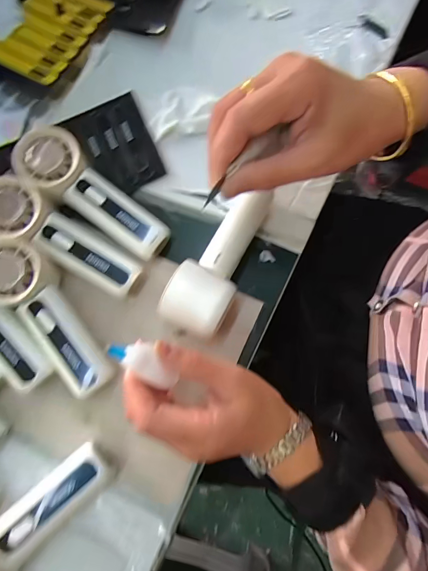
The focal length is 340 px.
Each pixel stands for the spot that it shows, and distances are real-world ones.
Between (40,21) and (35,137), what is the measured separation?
184mm

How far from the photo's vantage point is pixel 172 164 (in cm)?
36.4

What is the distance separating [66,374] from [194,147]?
0.843 feet

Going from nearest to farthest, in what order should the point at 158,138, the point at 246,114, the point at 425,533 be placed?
1. the point at 246,114
2. the point at 425,533
3. the point at 158,138

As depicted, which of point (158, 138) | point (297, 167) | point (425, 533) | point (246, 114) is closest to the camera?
point (246, 114)

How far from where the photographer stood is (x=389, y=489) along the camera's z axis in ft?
0.947

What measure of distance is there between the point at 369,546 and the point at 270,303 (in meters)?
0.204

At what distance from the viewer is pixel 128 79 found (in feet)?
1.335

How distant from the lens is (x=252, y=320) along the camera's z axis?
1.077 feet

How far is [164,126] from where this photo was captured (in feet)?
1.202

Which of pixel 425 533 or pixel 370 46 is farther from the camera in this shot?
pixel 370 46

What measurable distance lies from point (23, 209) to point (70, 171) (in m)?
0.056

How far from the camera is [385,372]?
0.299 metres

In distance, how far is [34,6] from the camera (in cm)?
39.4

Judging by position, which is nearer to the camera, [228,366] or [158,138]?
[228,366]

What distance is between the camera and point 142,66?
40.8cm

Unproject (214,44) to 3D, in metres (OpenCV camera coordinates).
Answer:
(0.000, -0.285, 0.405)

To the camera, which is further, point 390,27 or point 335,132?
point 390,27

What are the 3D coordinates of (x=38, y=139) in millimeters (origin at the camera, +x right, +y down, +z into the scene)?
(-164, -137, 318)

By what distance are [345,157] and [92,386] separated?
265 millimetres

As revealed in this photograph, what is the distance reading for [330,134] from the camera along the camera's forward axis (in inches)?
8.44

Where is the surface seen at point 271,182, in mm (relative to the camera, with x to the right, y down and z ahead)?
(39, -71, 234)

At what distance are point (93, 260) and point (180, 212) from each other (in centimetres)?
10.2
